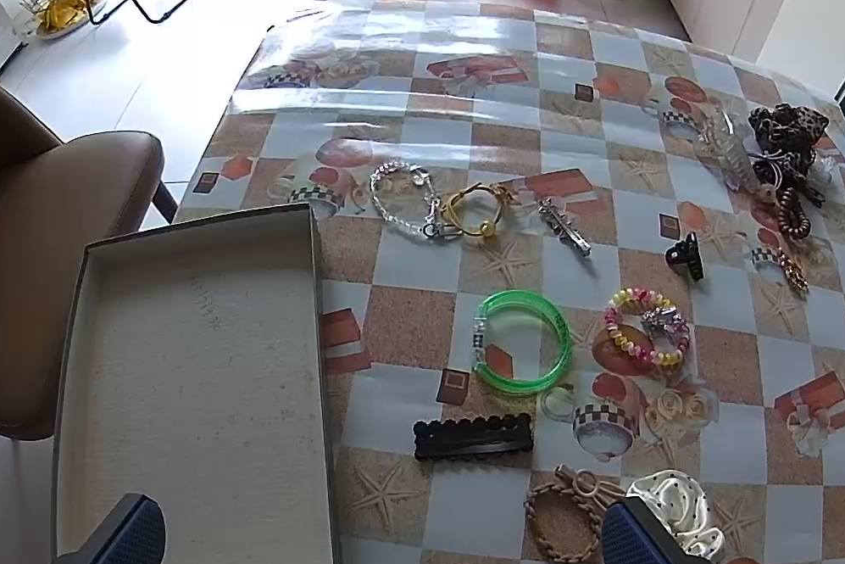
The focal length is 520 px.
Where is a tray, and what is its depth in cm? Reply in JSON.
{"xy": [197, 380], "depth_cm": 38.4}
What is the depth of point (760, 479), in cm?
31.9
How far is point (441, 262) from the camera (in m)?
0.41
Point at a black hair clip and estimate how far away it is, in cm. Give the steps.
Location: (473, 437)
Edge pixels: (413, 442), (532, 433)
Apparent size = √((532 - 413)² + (442 - 433)²) = 119 px
Physical size ≈ 8.2 cm
Distance = focal length · physical size / apparent size = 520 · 8.2 / 119 = 35.8 cm
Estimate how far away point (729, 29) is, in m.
0.97
